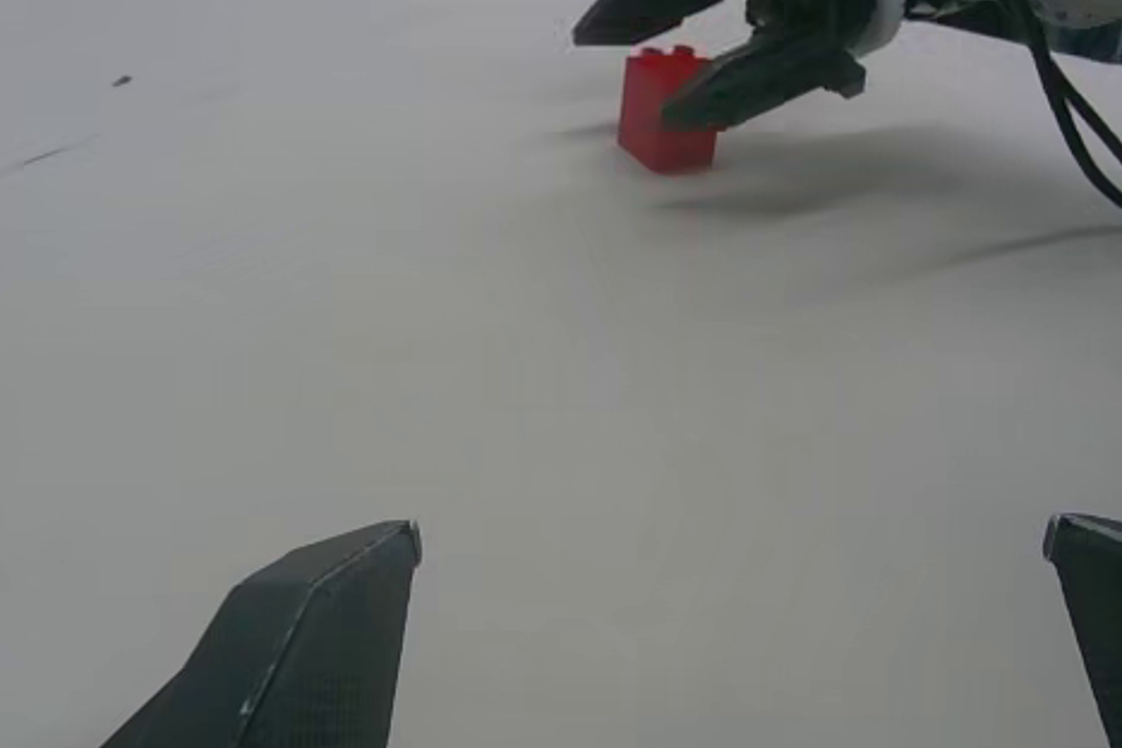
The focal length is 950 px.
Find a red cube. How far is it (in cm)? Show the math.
Position in the image: (655, 75)
Edge pixels: (661, 50), (670, 172)
Apparent span = √((670 - 661)² + (172 - 50)²) = 122 px
Real span ≈ 4.7 cm
Depth = focal length × real span / apparent span = 950 × 4.7 / 122 = 36.6 cm
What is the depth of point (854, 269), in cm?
33.3
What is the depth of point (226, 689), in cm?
6.4
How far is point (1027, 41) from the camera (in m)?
0.373
